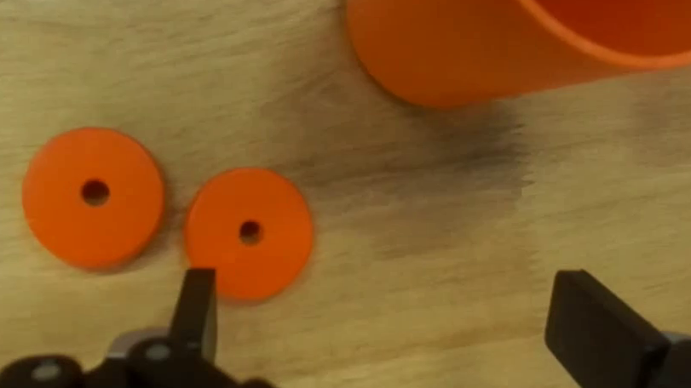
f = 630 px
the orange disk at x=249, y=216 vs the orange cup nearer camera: orange cup
